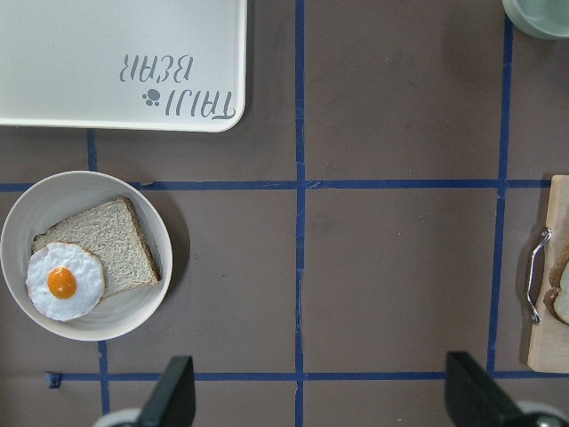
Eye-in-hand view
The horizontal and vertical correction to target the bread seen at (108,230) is 8.6 inches left and 0.1 inches up.
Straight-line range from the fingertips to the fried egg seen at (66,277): 16.1 inches.
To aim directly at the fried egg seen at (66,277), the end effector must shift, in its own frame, down.
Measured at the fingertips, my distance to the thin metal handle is 17.6 inches.
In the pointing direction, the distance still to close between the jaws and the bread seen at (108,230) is 12.6 inches.
